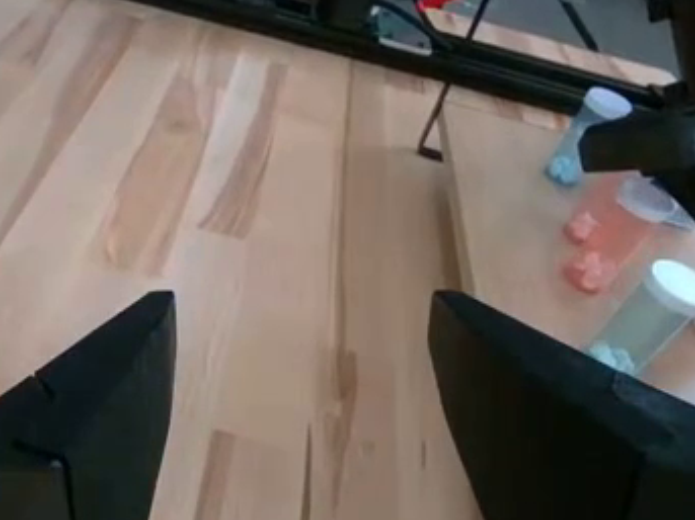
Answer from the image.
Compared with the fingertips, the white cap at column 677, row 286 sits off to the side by 16.2 centimeters right.
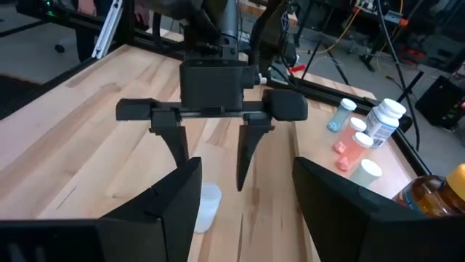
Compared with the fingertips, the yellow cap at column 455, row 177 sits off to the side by 17.7 centimeters right.
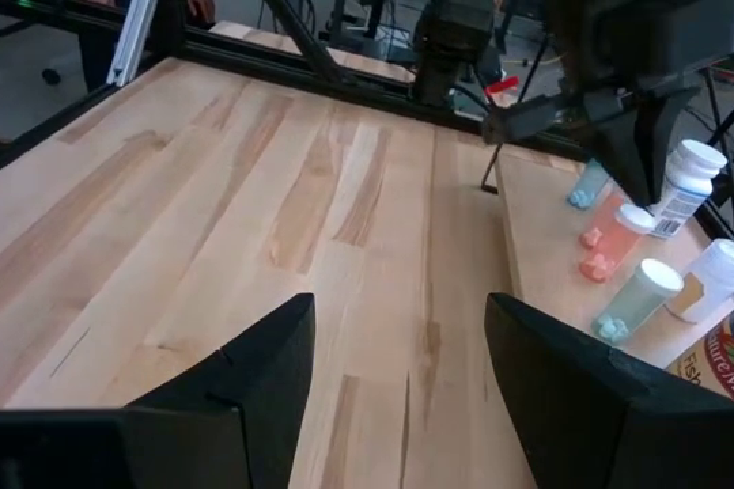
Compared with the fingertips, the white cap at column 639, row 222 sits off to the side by 18.3 centimeters right.
